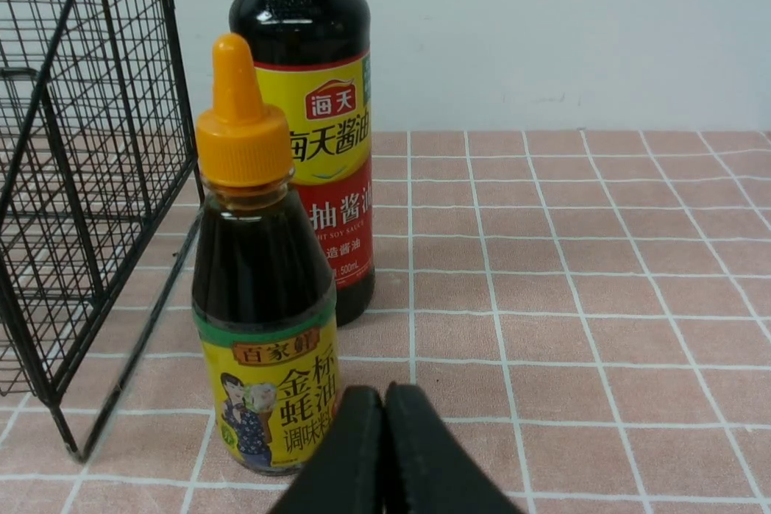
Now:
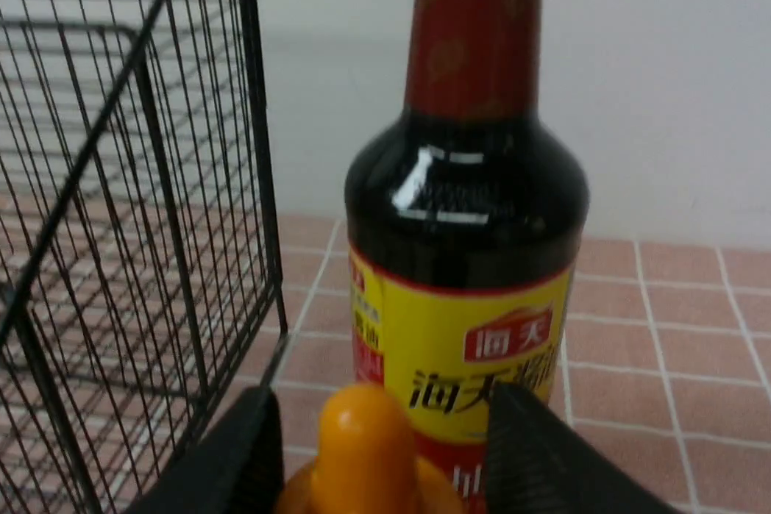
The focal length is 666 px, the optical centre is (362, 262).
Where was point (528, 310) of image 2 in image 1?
[339, 82]
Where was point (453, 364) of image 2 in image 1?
[301, 122]
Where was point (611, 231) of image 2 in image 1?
[449, 125]
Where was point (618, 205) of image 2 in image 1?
[448, 102]
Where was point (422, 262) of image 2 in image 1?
[275, 52]
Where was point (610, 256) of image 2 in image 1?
[447, 142]
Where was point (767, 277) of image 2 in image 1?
[557, 150]
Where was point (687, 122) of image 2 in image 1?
[487, 31]
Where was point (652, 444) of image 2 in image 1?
[463, 242]
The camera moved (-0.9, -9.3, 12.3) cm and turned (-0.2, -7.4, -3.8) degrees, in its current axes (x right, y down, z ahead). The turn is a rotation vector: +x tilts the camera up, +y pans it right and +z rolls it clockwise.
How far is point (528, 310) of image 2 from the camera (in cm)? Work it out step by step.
Match in image 1: (339, 82)
Lens distortion: small
Without the rotation = (339, 82) rotated by (0.2, 7.4, 3.8) degrees = (437, 80)
Shift in y = 80 - 310 = -230 px
Pixels from centre = 80 - 262 = -182 px
Depth = (focal length * move down - pixels from centre * move ahead) / shift = (666 * (-9.3) - (-182) * 12.3) / (-230) = (-6193.8 - (-2238.6)) / (-230) = -3955.2 / (-230) = 17.2 cm
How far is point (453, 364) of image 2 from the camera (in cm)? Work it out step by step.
Match in image 1: (301, 122)
Lens distortion: small
Without the rotation = (301, 122) rotated by (0.2, 7.4, 3.8) degrees = (397, 119)
Shift in y = 119 - 364 = -245 px
Pixels from centre = 119 - 262 = -143 px
Depth = (focal length * move down - pixels from centre * move ahead) / shift = (666 * (-9.3) - (-143) * 12.3) / (-245) = (-6193.8 - (-1758.9)) / (-245) = -4434.9 / (-245) = 18.1 cm
